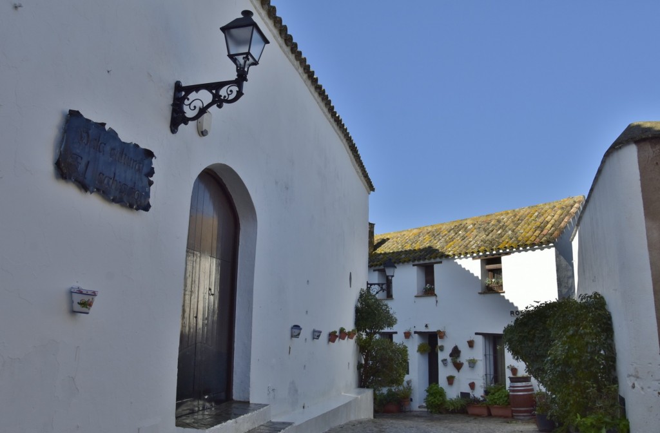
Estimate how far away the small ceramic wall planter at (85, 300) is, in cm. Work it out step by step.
Endpoints: (70, 293), (97, 293)
Physical size ≈ 17.3 cm
Apparent size = 97 − 70 = 27 px
Focal length ≈ 530 px
Depth = focal length × physical size / apparent size = 530 × 17.3 / 27 = 339.6 cm
